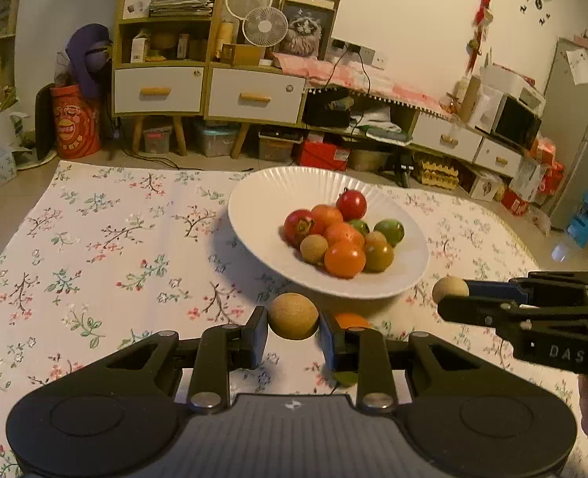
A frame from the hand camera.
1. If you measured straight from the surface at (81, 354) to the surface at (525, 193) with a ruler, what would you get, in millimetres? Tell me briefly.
2162 mm
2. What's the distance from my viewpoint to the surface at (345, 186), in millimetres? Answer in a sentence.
The camera is 370 mm from the surface at (345, 186).
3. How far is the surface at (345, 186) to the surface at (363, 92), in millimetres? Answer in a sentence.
I'd say 925 mm.
